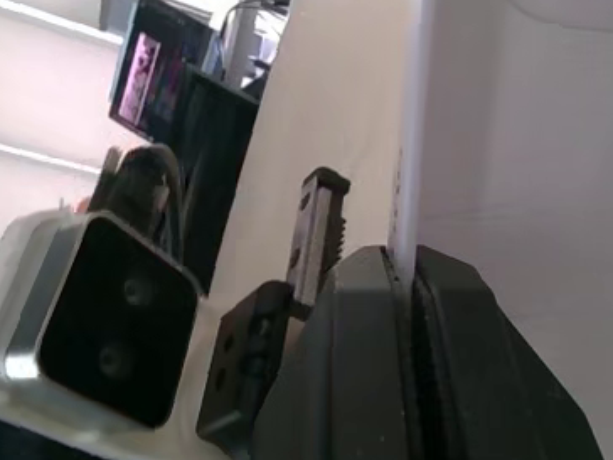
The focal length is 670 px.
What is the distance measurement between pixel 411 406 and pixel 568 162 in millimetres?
68

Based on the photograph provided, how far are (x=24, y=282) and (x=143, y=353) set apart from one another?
0.032 metres

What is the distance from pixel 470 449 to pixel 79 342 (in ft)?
0.349

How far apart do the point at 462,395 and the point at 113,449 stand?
0.113 metres

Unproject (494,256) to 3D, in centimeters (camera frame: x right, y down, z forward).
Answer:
(3.2, 0.5, 11.3)

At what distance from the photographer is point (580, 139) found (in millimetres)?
115

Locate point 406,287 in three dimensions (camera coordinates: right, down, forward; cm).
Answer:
(1.2, 0.7, 8.2)

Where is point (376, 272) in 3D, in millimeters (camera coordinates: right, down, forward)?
(9, 5, 87)

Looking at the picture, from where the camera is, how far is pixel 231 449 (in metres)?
0.166

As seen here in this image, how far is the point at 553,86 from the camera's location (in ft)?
0.380

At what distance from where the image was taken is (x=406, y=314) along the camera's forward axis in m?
0.078

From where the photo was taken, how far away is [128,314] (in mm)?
159

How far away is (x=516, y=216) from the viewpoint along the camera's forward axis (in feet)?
0.373

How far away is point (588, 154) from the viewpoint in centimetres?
11.5

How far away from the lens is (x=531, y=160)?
0.375ft

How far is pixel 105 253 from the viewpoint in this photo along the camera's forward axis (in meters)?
0.156
